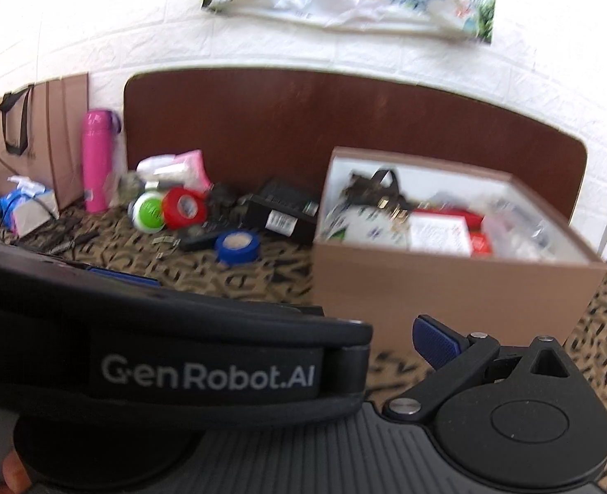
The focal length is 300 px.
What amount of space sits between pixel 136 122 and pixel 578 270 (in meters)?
0.671

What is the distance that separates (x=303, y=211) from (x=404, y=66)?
28.0cm

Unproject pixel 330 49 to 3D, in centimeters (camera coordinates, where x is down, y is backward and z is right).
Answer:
(-30.3, -40.3, 3.9)

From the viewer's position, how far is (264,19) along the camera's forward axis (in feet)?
1.265

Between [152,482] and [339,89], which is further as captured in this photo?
[339,89]

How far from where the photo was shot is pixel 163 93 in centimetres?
44.3

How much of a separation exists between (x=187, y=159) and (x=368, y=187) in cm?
32.9

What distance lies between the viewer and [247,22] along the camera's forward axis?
38.9 centimetres

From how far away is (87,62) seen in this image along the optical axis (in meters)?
0.423

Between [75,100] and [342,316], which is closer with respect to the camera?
[342,316]

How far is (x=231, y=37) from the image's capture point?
0.403 meters

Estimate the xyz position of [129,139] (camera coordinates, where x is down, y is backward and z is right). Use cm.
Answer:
(-20.1, -48.7, -32.8)

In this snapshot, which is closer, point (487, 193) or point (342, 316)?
point (342, 316)

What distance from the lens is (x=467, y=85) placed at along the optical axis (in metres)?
0.399

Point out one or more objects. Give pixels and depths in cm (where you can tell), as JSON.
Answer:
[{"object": "green-and-white round tin", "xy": [149, 215], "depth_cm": 41.9}, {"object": "pink bottle", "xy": [97, 159], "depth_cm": 46.7}, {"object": "brown cardboard box", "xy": [450, 293], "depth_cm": 22.6}, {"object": "red tape roll", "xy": [182, 208], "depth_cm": 44.1}, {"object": "brown paper bag", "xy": [39, 128]}, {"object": "blue tape roll", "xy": [237, 246], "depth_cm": 38.6}]

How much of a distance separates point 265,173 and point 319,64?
0.196 meters

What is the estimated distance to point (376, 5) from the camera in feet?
1.102

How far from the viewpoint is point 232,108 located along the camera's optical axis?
44.3cm
